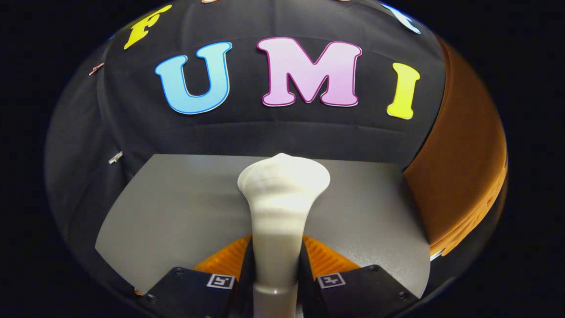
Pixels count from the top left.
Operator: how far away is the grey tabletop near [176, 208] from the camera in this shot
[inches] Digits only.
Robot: 8.5
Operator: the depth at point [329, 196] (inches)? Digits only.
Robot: 9.0
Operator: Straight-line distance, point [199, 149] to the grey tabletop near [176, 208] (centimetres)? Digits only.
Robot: 54.6
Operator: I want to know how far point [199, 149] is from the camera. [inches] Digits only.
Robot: 27.3
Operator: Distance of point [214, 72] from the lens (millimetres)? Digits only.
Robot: 461
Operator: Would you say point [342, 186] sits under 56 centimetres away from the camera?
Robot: Yes
